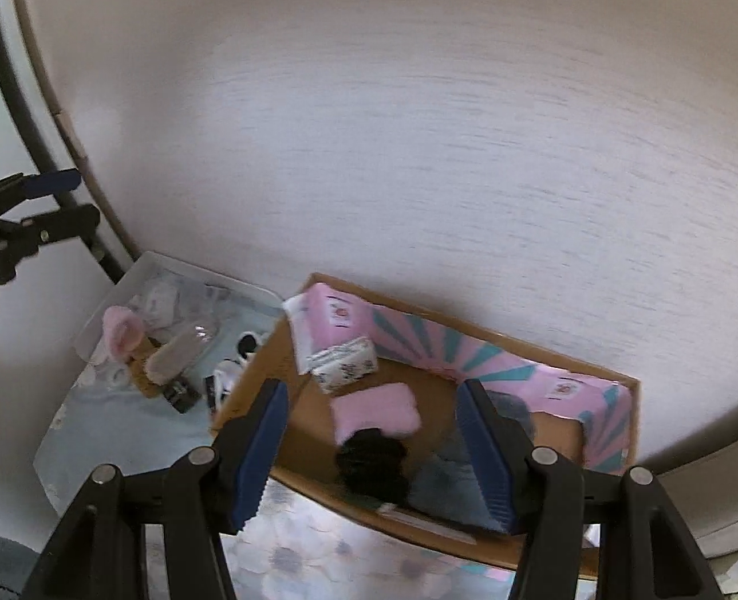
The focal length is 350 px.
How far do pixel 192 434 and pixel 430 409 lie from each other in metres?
0.256

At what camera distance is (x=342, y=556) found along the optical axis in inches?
9.97

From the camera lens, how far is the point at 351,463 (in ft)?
0.952

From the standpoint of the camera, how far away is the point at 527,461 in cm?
7.4

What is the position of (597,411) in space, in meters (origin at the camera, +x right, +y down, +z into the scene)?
(0.222, 0.110, 0.279)

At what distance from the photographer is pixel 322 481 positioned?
0.297 metres

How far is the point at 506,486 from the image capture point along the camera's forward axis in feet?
0.228

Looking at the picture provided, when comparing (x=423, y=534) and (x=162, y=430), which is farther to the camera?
(x=162, y=430)

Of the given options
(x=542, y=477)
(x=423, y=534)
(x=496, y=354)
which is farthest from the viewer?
(x=496, y=354)

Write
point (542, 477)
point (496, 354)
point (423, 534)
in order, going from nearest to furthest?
1. point (542, 477)
2. point (423, 534)
3. point (496, 354)

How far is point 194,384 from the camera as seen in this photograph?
1.208 feet

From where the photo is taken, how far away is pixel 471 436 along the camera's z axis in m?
0.097

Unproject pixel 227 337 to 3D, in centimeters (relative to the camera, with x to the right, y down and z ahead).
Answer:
(-17.2, 4.7, 40.2)

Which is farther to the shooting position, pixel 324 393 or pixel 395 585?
pixel 324 393

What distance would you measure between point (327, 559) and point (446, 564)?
0.347ft

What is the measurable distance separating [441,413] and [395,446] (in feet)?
0.188

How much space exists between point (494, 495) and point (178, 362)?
0.389 metres

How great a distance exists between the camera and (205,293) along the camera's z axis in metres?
0.444

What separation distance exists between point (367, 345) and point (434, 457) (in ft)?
0.414

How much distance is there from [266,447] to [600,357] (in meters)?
0.285

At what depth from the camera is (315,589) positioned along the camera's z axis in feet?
0.767

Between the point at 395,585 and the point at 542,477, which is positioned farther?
the point at 395,585

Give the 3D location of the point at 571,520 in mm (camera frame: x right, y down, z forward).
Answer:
(41, 45, 53)
